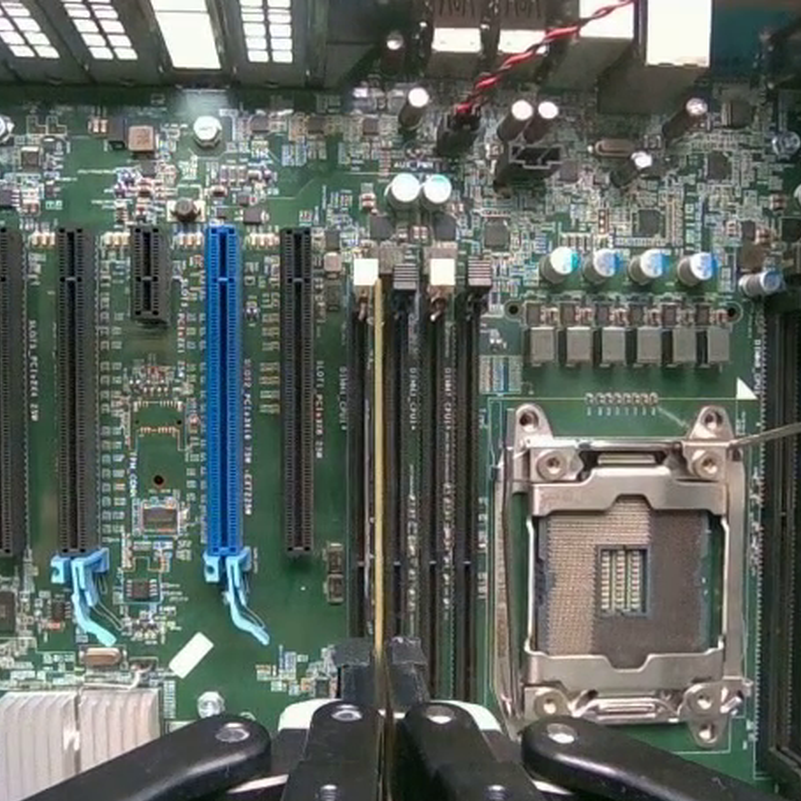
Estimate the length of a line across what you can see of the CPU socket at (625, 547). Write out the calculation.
True span ≈ 8.5 cm
Edge pixels: (624, 439), (629, 724)
Apparent span = √((629 − 624)² + (724 − 439)²) = 285 px
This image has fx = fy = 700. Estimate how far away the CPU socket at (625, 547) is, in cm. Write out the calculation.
Distance = focal length × true span / apparent span = 700 × 8.5 / 285 = 20.9 cm
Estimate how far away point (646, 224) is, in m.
0.205
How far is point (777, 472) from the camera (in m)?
0.205
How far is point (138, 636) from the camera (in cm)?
20.1
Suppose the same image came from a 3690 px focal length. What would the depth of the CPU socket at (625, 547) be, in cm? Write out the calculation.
Distance = focal length × true span / apparent span = 3690 × 8.5 / 285 = 110.1 cm
